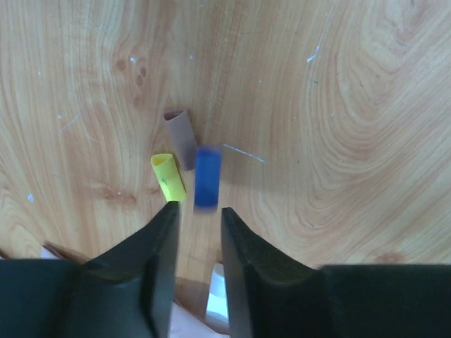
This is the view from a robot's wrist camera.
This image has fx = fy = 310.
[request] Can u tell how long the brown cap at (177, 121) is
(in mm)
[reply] 32
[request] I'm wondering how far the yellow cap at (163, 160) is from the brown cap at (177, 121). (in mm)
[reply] 29
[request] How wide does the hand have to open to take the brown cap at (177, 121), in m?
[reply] 0.012
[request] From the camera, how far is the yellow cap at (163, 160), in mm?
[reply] 169
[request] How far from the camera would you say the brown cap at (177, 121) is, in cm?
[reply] 14.8
